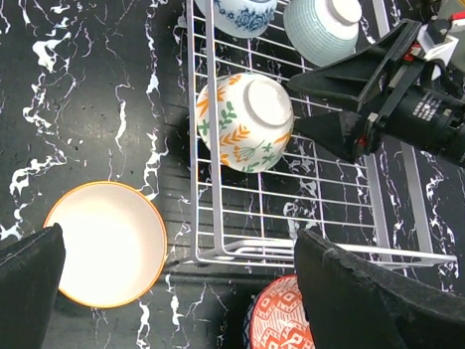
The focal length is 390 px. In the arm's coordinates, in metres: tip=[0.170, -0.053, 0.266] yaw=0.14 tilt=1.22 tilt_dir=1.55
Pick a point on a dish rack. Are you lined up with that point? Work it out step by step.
Dish rack: at (319, 192)
Going straight down, the gripper lands at: (81, 276)
Gap right in the picture ≈ 0.312 m
Gap up in the picture ≈ 0.126 m
Picture right, in the arm's axes = (cos(yaw), sin(yaw)) = (cos(0.14), sin(0.14)) = (0.990, 0.140)
Picture up, in the arm's axes = (-sin(yaw), cos(yaw)) = (-0.140, 0.990)
Move = gap right × picture right + gap up × picture up = 0.312 × (0.990, 0.140) + 0.126 × (-0.140, 0.990) = (0.291, 0.168) m
Target = tip + move = (0.170, -0.053) + (0.291, 0.168) = (0.461, 0.115) m
Length of the move = √(0.291² + 0.168²) = 0.336 m
Lined up (within 0.02 m)? 0.336 ≥ 0.02, so no
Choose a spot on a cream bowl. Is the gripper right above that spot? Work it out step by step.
Cream bowl: at (113, 230)
Going straight down, the gripper lands at: (81, 276)
Gap right in the picture ≈ 0.030 m
Gap up in the picture ≈ 0.046 m
Picture right, in the arm's axes = (cos(yaw), sin(yaw)) = (cos(0.14), sin(0.14)) = (0.990, 0.140)
Picture up, in the arm's axes = (-sin(yaw), cos(yaw)) = (-0.140, 0.990)
Move = gap right × picture right + gap up × picture up = 0.030 × (0.990, 0.140) + 0.046 × (-0.140, 0.990) = (0.023, 0.050) m
Target = tip + move = (0.170, -0.053) + (0.023, 0.050) = (0.193, -0.003) m
Length of the move = √(0.023² + 0.050²) = 0.055 m
Lined up (within 0.02 m)? 0.055 ≥ 0.02, so no
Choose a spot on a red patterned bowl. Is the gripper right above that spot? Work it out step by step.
Red patterned bowl: at (281, 341)
Going straight down, the gripper lands at: (81, 276)
Gap right in the picture ≈ 0.228 m
Gap up in the picture ≈ -0.060 m
Picture right, in the arm's axes = (cos(yaw), sin(yaw)) = (cos(0.14), sin(0.14)) = (0.990, 0.140)
Picture up, in the arm's axes = (-sin(yaw), cos(yaw)) = (-0.140, 0.990)
Move = gap right × picture right + gap up × picture up = 0.228 × (0.990, 0.140) + (-0.060) × (-0.140, 0.990) = (0.234, -0.027) m
Target = tip + move = (0.170, -0.053) + (0.234, -0.027) = (0.404, -0.080) m
Length of the move = √(0.234² + (-0.027)²) = 0.236 m
Lined up (within 0.02 m)? 0.236 ≥ 0.02, so no
